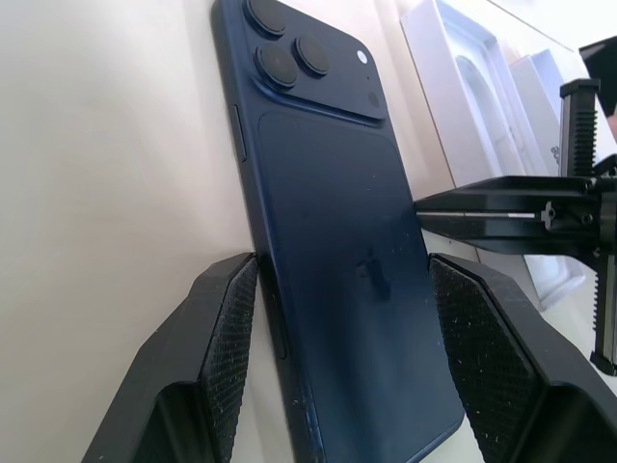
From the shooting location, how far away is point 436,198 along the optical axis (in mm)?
153

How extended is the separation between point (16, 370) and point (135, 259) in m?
0.030

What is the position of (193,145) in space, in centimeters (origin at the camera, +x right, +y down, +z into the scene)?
(-3.2, -2.4, 10.5)

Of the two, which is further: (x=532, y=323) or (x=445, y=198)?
(x=445, y=198)

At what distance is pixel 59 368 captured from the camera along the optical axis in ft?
0.238

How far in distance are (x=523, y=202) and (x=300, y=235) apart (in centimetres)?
9.8

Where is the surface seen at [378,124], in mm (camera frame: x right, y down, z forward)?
(28, -45, 156)

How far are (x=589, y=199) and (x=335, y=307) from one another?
11.5 centimetres

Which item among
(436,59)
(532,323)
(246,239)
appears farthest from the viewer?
(436,59)

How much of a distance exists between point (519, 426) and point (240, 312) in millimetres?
59

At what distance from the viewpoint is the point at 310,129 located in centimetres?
12.7

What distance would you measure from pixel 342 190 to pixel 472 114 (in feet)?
0.364

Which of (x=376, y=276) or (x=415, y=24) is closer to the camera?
(x=376, y=276)

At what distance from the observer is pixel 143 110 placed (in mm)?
99

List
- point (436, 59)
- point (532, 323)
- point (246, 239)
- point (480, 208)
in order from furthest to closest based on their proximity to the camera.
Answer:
point (436, 59) > point (480, 208) > point (246, 239) > point (532, 323)

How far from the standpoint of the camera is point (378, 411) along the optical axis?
0.112m

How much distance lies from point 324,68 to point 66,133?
0.087 metres

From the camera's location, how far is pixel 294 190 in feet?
0.376

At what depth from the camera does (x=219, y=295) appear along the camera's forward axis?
82 millimetres

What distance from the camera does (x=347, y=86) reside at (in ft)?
0.484

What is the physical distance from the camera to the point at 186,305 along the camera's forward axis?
79mm

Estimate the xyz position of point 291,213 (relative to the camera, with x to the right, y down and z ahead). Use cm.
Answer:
(-0.5, -0.6, 11.0)

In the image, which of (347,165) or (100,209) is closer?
(100,209)
